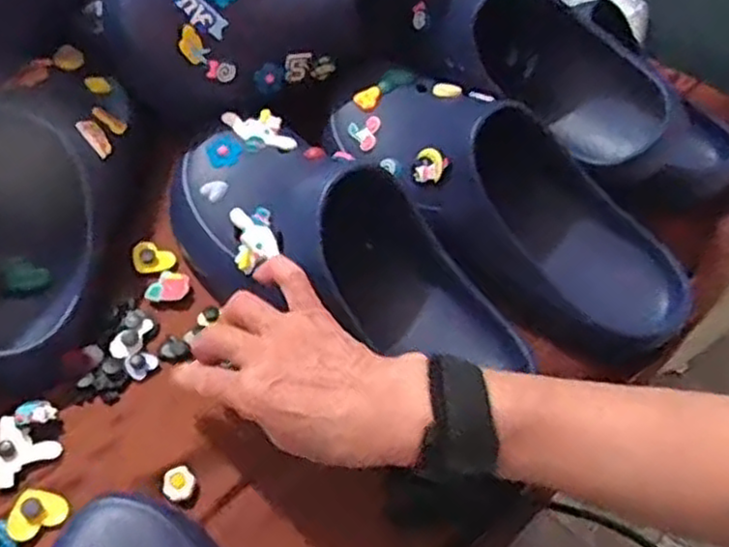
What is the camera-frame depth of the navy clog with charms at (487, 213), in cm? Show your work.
Edge pixels: (379, 75), (662, 346)
Physical size parallel to the image plane ≈ 27.0 cm
Apparent size = √((662 − 379)² + (346 − 75)²) = 392 px
Focal length ≈ 730 px
Distance = focal length × physical size / apparent size = 730 × 27.0 / 392 = 50.3 cm
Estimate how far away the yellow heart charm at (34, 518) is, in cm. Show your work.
Edge pixels: (8, 515), (69, 514)
Physical size parallel to the image plane ≈ 3.6 cm
Apparent size = √((69 − 8)² + (515 − 514)²) = 61 px
Distance = focal length × physical size / apparent size = 730 × 3.6 / 61 = 43.1 cm
